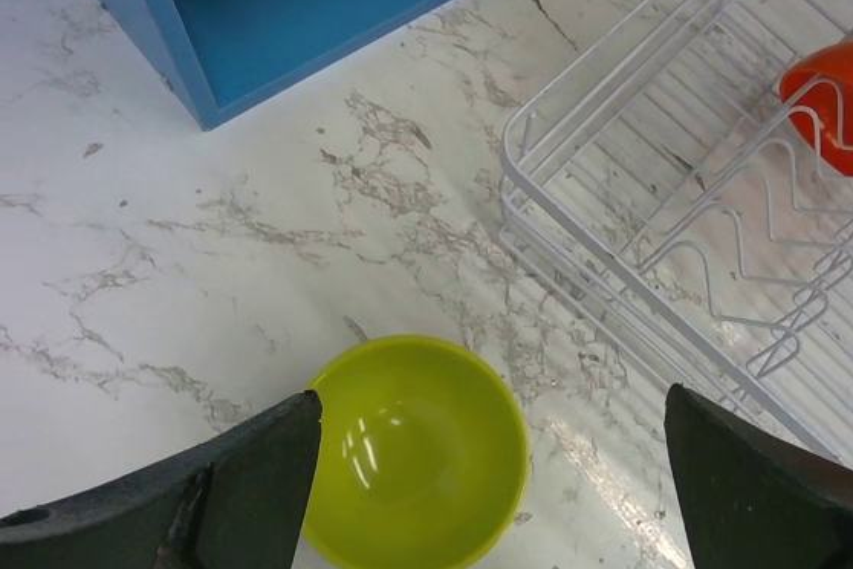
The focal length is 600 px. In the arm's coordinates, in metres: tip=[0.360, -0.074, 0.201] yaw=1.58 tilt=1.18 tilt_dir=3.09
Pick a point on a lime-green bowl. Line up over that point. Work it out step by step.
Lime-green bowl: pixel (419, 481)
Spot straight below the gripper: (444, 461)
Gap right in the image: about -0.013 m
Gap up in the image: about -0.010 m
Image right, in the arm's axes = (cos(yaw), sin(yaw)) = (cos(1.58), sin(1.58)) = (-0.009, 1.000)
Image up, in the arm's axes = (-sin(yaw), cos(yaw)) = (-1.000, -0.009)
Move = gap right * image right + gap up * image up = -0.013 * (-0.009, 1.000) + (-0.010) * (-1.000, -0.009) = (0.010, -0.013) m
New position = tip + move = (0.360, -0.074) + (0.010, -0.013) = (0.370, -0.087) m
Length of the move = sqrt(0.010^2 + (-0.013)^2) = 0.016 m
Lined up to begin with (within 0.02 m)? 0.016 < 0.02, so yes
